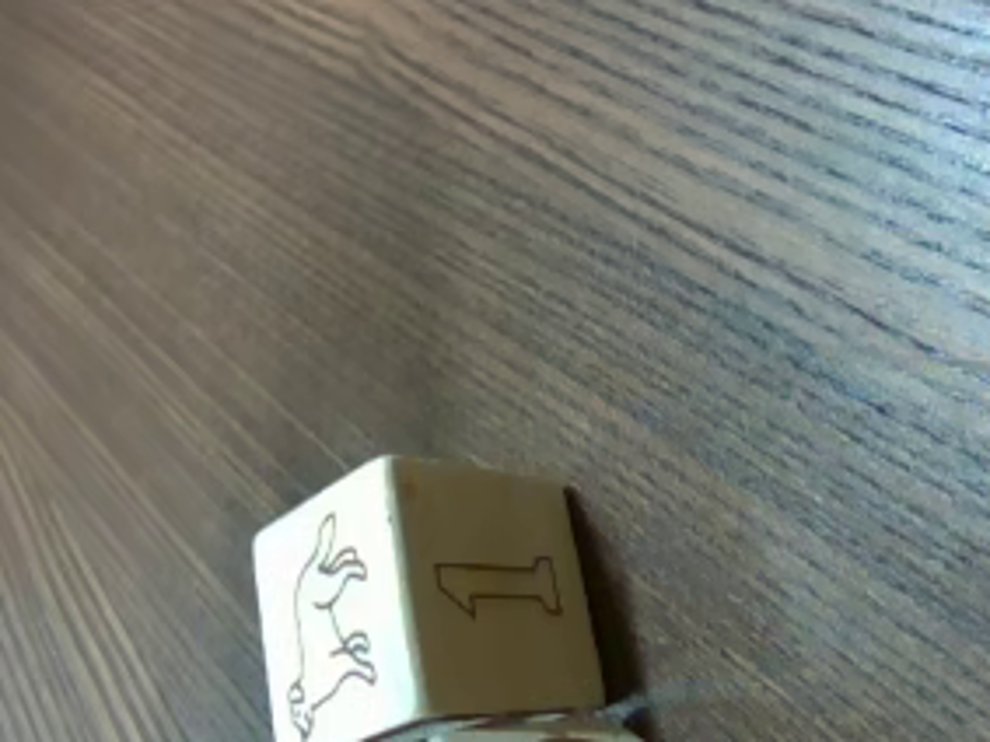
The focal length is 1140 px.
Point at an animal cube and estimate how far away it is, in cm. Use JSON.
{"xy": [421, 600], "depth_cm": 12.3}
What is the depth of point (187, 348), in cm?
21.6
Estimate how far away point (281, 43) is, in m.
0.200
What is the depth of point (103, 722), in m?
0.230
